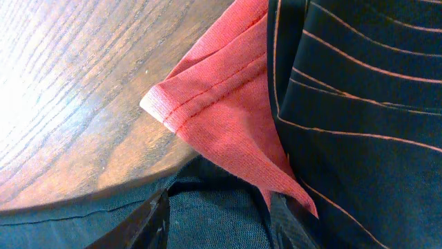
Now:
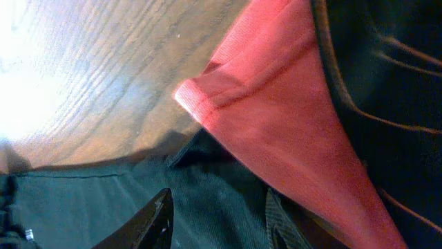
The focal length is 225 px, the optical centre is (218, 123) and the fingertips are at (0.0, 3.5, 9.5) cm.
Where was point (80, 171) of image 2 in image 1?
[29, 215]
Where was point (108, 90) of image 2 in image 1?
[65, 124]
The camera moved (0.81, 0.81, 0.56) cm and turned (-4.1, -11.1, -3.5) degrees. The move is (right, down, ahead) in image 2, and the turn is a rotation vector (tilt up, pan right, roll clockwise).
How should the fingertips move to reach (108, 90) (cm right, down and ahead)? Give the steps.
Match in image 1: (65, 124)
Lens distortion: small
Without the rotation = (65, 124) rotated by (4.1, 11.1, 3.5) degrees = (122, 101)
Parallax in x = 122 - 108 = 14 px
Pixels from centre = 122 - 218 = -96 px
Depth = (focal length * move right - pixels from centre * move ahead) / parallax = (225 * 0.81 - (-96) * 0.56) / 14 = (182.25 - (-53.76)) / 14 = 236.01 / 14 = 16.9 cm
Right of the camera = (x - centre x) * depth / focal length = (108 - 218) * 16.9 / 225 = -8.3 cm
Down from the camera = (y - centre y) * depth / focal length = (90 - 123) * 16.9 / 225 = -2.5 cm
Offset = (right, down, depth) - fingertips = (-8.3, -2.5, 16.9) - (0.0, 3.5, 9.5) = (-8.3, -6.0, 7.4) cm
Between the fingers? no
